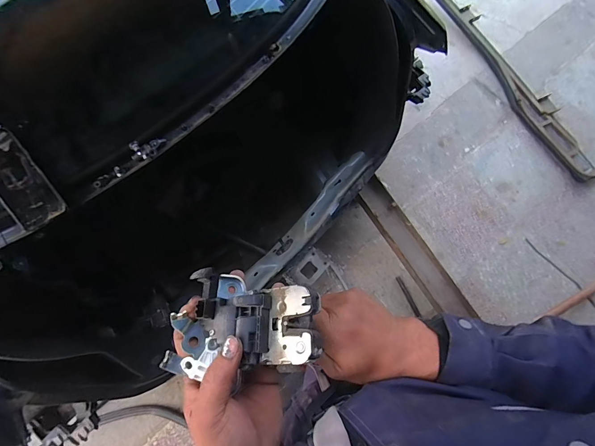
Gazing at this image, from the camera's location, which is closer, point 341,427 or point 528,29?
point 341,427

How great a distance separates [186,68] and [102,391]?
0.740m

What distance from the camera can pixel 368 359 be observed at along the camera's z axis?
0.333 metres

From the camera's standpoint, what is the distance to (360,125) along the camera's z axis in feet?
3.530

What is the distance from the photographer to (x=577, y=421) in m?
0.205

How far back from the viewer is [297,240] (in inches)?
39.64

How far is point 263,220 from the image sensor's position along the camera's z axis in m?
1.433

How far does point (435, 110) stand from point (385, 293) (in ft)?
3.547

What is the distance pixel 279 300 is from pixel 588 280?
70.10 inches

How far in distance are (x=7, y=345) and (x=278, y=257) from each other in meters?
0.644

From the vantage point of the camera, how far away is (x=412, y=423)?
255 millimetres

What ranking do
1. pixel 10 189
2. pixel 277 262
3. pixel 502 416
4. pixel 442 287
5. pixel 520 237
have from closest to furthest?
pixel 502 416 < pixel 10 189 < pixel 277 262 < pixel 442 287 < pixel 520 237

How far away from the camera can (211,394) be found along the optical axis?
269mm

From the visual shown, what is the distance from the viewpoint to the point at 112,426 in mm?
1266

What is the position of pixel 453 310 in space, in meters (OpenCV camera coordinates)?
(0.649, 0.363, 1.338)

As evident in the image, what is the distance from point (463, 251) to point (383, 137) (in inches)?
32.58

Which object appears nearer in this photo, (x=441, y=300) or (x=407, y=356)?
(x=407, y=356)

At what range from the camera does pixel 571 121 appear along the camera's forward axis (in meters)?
1.819

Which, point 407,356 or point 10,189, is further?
point 10,189

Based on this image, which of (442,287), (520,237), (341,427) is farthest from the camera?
(520,237)

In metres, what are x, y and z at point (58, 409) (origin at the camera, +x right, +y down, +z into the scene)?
(-0.549, 0.429, 0.740)

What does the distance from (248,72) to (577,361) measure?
2.343 feet

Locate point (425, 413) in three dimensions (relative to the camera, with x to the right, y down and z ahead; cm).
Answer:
(10.5, 15.6, 26.3)
